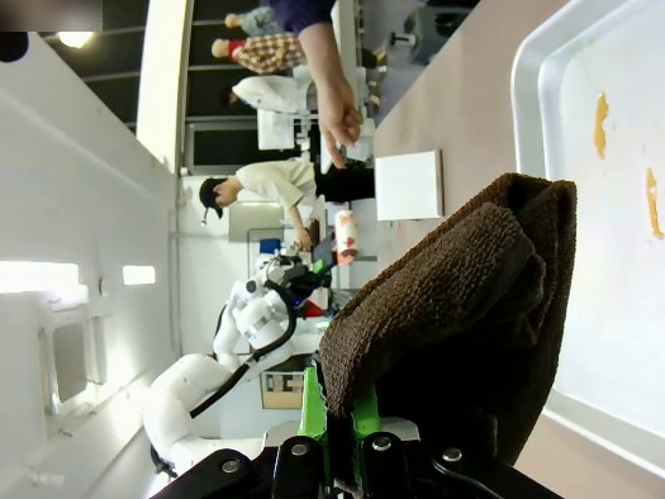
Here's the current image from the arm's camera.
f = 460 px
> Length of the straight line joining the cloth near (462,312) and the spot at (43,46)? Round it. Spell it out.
Three hundred twenty-four centimetres.
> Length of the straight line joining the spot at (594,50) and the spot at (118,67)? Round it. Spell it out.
Six hundred five centimetres.
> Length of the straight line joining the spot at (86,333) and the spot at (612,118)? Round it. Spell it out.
Three hundred fifty-five centimetres.
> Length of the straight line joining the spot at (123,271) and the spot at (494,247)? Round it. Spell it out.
Four hundred thirty-four centimetres.
